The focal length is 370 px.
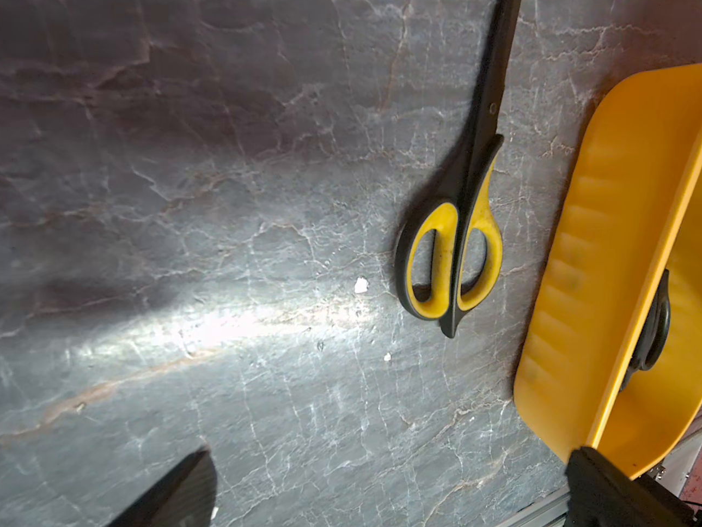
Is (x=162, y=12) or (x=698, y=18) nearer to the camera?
(x=162, y=12)

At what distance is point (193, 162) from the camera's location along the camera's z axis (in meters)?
0.124

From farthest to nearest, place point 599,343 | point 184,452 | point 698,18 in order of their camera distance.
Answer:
point 698,18, point 599,343, point 184,452

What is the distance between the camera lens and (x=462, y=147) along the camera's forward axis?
0.162 meters

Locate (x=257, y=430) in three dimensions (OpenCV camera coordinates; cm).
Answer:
(-4.0, 6.8, 16.7)

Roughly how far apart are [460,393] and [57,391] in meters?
0.191

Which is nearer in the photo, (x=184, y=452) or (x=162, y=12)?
(x=162, y=12)

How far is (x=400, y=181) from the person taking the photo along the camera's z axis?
0.519 ft

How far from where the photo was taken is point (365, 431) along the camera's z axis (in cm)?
19.7

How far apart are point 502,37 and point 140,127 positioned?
0.143 m

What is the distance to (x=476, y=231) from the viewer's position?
0.615ft

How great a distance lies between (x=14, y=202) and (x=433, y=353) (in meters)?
0.177

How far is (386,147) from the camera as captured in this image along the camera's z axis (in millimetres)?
151

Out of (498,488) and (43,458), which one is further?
(498,488)

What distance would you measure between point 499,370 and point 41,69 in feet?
0.816

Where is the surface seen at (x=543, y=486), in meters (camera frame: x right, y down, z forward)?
(0.180, 0.193, 0.324)

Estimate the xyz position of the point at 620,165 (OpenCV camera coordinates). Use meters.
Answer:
(0.137, -0.046, 0.171)

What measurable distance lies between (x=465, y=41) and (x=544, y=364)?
0.173 m

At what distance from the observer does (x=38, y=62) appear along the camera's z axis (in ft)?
0.337

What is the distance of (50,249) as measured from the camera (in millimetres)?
116

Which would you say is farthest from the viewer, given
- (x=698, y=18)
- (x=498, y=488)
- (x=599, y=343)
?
(x=498, y=488)

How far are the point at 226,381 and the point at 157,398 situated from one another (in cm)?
2.4

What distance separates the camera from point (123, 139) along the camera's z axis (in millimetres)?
115
